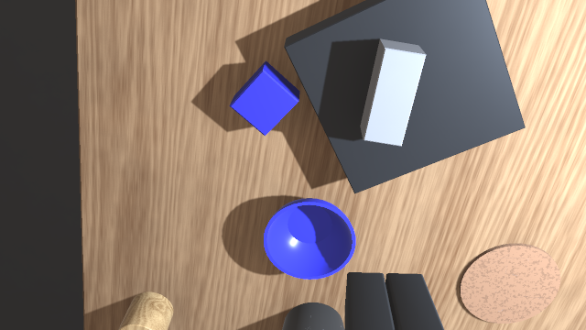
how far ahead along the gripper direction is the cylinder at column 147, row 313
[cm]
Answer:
around 26.7 centimetres
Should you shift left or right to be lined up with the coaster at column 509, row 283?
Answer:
right
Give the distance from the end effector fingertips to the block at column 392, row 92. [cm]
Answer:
around 23.8 centimetres
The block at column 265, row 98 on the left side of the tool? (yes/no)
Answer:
yes
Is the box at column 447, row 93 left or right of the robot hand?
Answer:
right
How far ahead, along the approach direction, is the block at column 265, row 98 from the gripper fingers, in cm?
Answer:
around 27.0 centimetres
